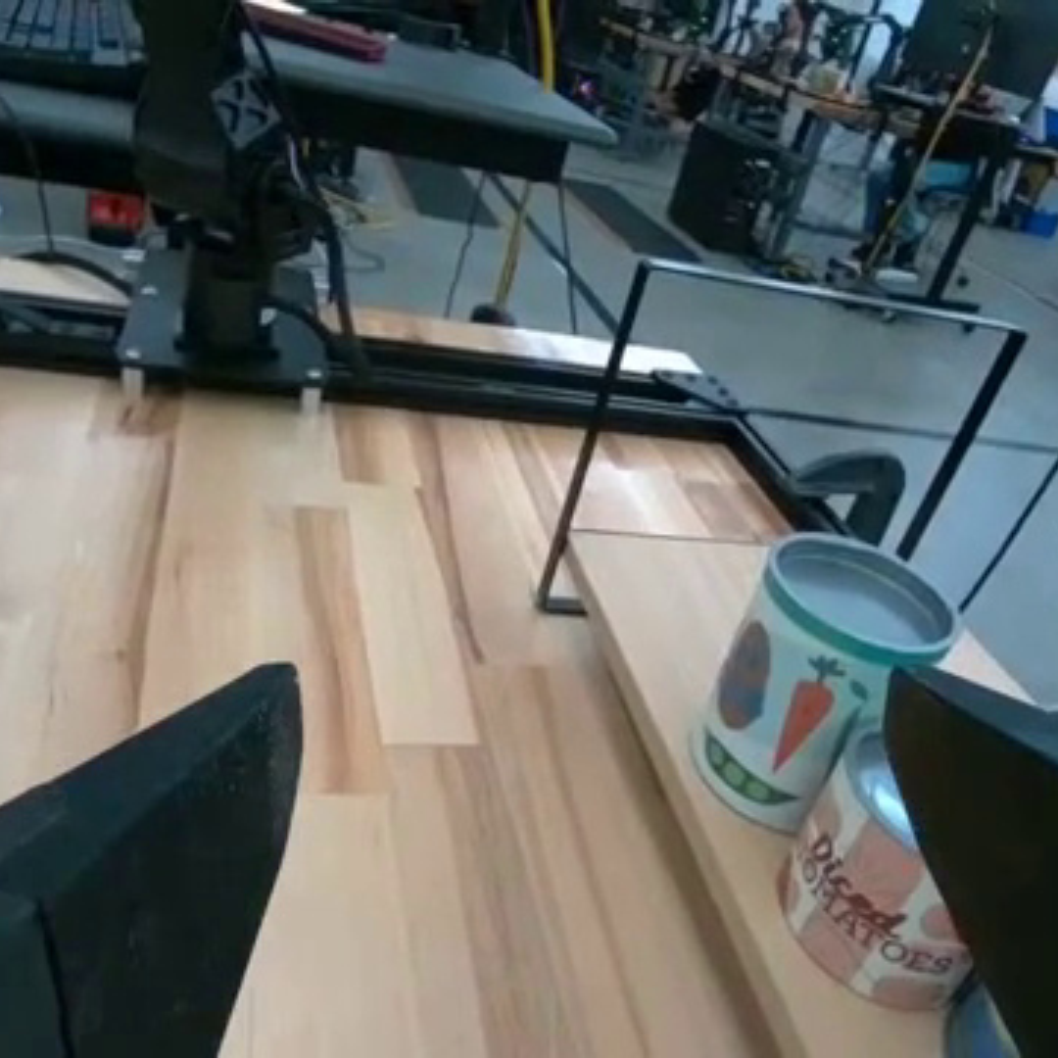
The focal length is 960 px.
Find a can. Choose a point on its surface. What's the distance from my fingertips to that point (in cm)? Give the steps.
Where the fingertips would meet: pixel (612, 696), depth ≈ 10.9 cm
Can: pixel (850, 618), depth ≈ 30.7 cm
Ahead = object depth - fingertip depth = 30.7 - 10.9 = 19.8 cm
Right of the fingertips ≈ 9.6 cm
Down from the fingertips ≈ 0.9 cm
Total distance = √(ahead² + right² + down²) = √(19.8² + 9.6² + 0.9²) = 22.0 cm
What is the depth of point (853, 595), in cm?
31.4
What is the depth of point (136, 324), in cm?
60.3
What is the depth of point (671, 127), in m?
5.05
